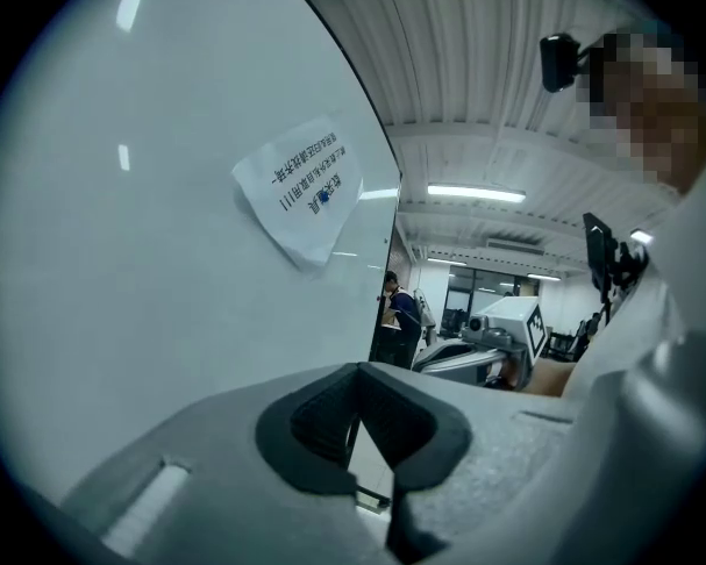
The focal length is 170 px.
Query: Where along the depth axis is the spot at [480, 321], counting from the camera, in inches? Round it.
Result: 8 in
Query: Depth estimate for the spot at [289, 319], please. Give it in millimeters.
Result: 289 mm
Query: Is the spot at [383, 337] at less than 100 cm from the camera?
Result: No
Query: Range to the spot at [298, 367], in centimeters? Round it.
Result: 32 cm
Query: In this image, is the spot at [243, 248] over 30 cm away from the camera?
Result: No
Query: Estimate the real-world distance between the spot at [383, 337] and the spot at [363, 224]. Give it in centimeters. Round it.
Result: 227 cm
